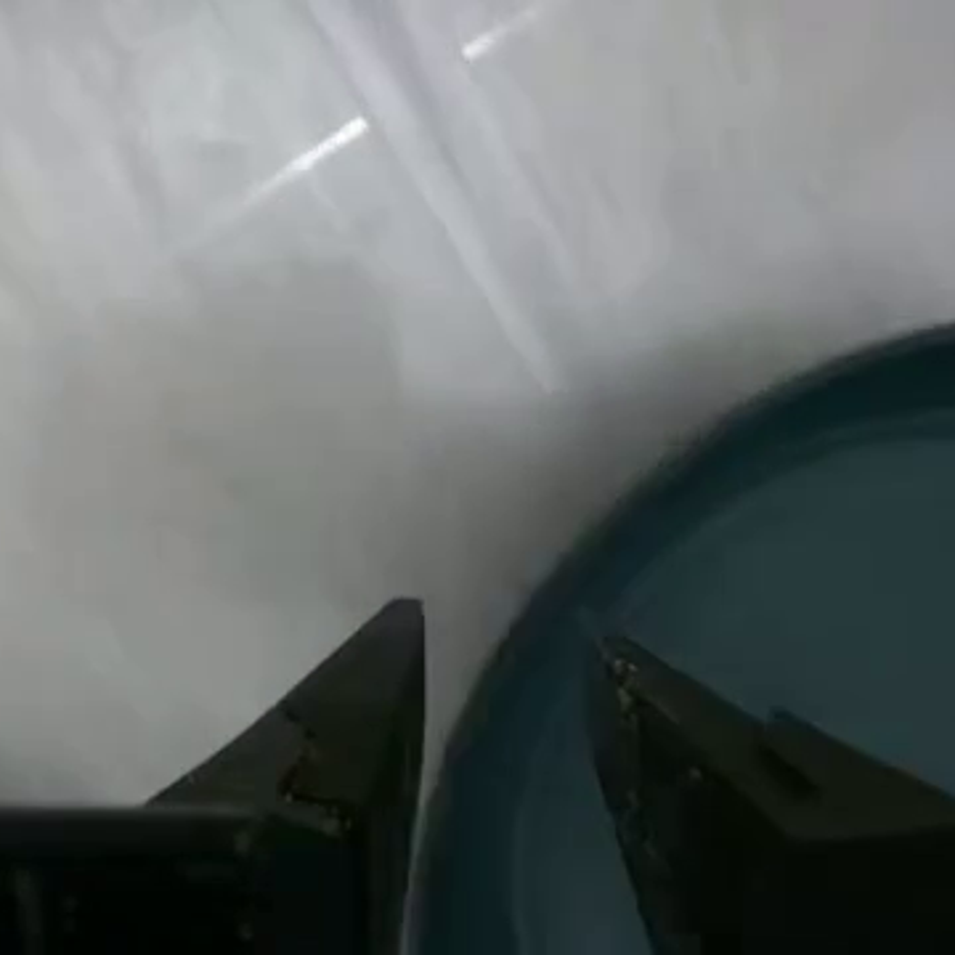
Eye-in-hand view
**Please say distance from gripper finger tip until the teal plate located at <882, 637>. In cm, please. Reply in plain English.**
My estimate: 9.4 centimetres.

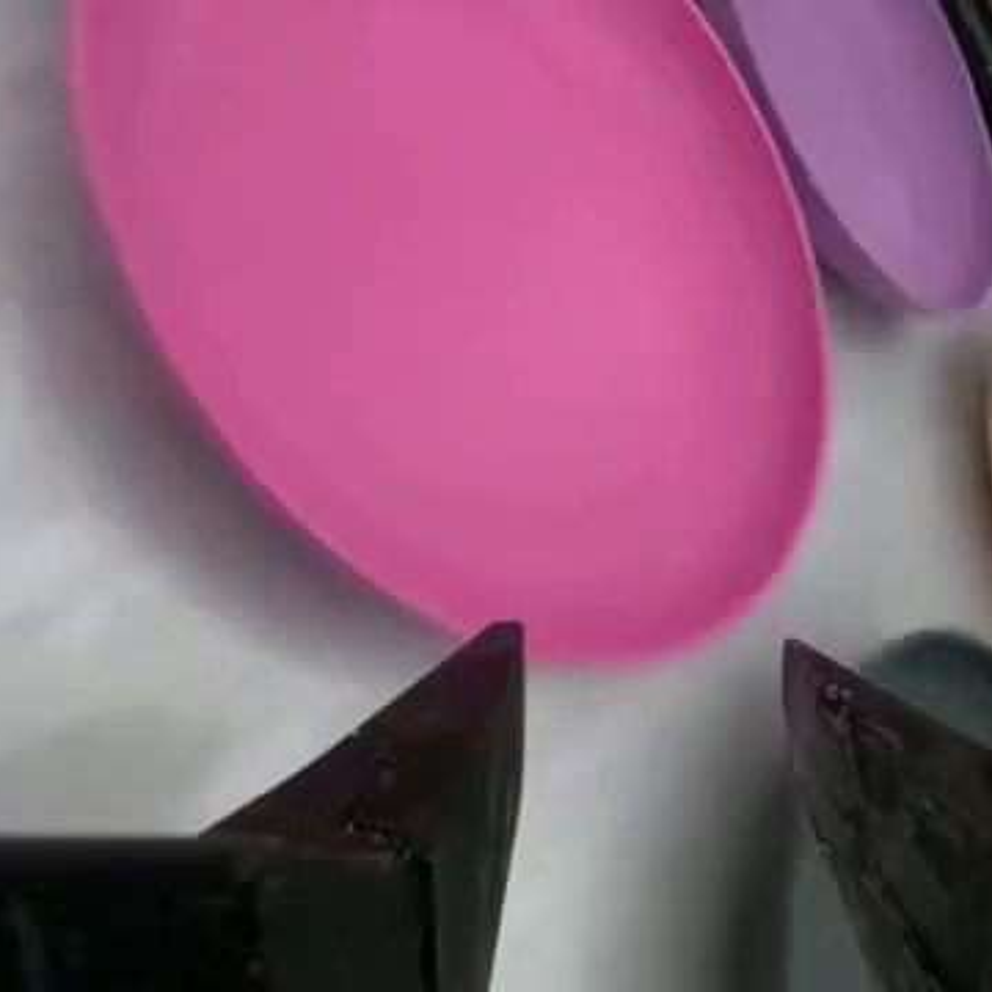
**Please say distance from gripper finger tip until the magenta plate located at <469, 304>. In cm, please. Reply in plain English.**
My estimate: 13.3 centimetres.

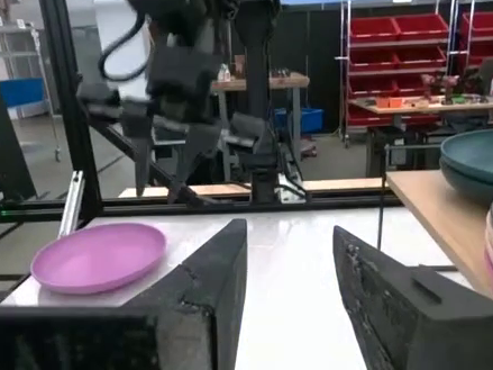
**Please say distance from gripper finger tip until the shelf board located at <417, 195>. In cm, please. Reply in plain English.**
My estimate: 32.3 centimetres.

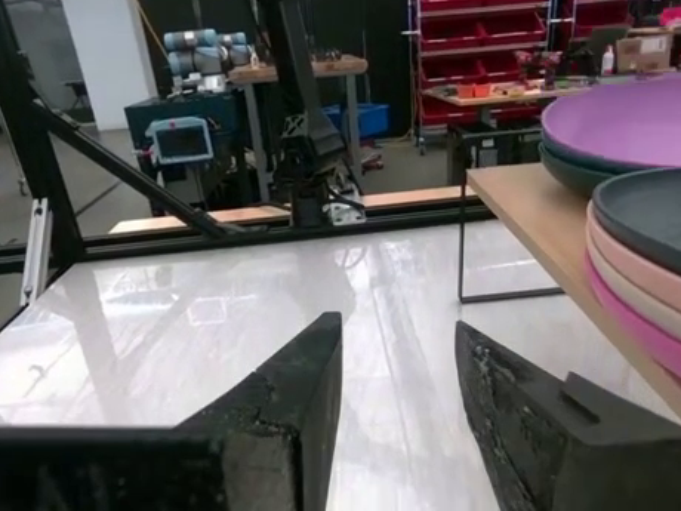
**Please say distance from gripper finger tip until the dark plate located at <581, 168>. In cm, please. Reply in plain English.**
My estimate: 25.8 centimetres.

